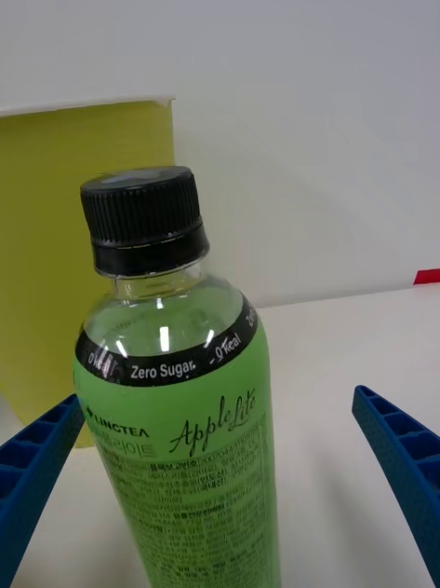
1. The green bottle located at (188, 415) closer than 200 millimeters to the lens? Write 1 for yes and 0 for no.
1
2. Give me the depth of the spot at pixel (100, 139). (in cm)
The depth is 18.1 centimeters.
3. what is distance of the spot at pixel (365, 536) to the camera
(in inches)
It's 8.0 inches away.
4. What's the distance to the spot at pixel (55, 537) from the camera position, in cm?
I'd estimate 22.1 centimeters.
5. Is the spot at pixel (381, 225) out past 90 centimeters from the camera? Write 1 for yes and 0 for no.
0
